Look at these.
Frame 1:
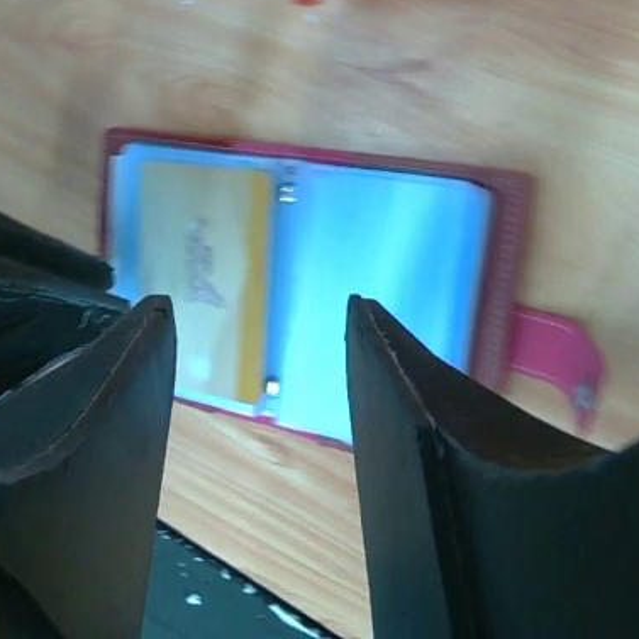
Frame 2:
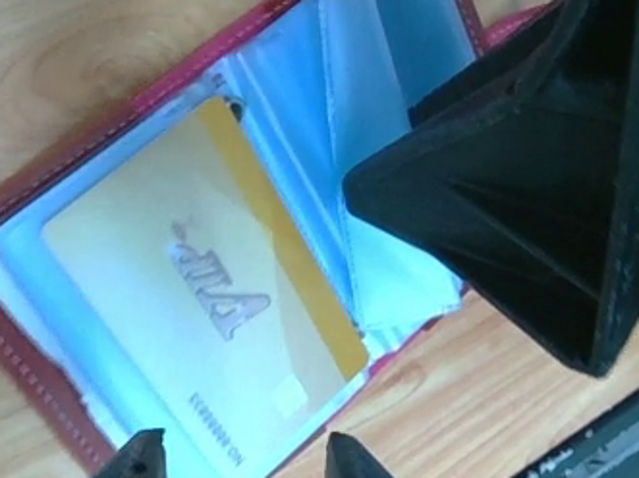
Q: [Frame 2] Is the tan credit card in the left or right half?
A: left
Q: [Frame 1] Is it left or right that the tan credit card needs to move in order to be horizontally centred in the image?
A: right
